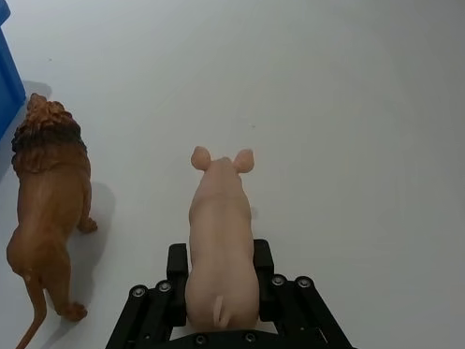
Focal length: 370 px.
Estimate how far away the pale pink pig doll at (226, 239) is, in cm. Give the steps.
Actual size ≈ 2.7 cm
Edges: (189, 239), (253, 239)
Apparent size = 253 - 189 = 64 px
Distance = focal length × actual size / apparent size = 370 × 2.7 / 64 = 15.6 cm
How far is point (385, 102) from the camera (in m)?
0.289
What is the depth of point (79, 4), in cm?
38.5
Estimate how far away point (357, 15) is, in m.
0.382
